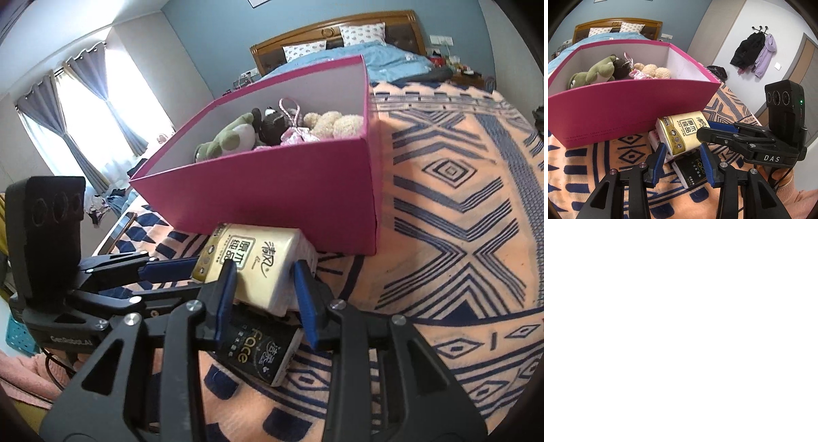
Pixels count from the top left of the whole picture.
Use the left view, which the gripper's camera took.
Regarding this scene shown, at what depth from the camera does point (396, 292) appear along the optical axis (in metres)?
0.12

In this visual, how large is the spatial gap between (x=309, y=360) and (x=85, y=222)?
2.25 metres

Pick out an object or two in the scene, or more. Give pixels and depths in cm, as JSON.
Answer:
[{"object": "blue cover", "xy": [391, 61], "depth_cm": 91.0}]

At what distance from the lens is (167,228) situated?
0.32 m

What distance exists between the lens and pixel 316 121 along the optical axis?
26.8cm

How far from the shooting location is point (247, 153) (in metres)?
0.12

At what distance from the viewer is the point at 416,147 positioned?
7.68 inches

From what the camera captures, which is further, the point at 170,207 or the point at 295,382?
the point at 170,207

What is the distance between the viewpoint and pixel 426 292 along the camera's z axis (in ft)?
0.35

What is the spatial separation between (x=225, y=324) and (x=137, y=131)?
8.814ft

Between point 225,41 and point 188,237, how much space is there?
2.61 metres

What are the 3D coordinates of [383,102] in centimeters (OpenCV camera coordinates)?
(21.9, -20.2, 29.6)

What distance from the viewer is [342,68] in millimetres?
226

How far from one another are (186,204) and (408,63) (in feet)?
4.86

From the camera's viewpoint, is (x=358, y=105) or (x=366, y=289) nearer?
(x=366, y=289)

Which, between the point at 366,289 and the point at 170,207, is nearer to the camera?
the point at 366,289

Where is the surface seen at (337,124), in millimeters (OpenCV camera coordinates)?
(90, -110, 229)

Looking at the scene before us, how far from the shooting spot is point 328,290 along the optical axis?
0.09 m
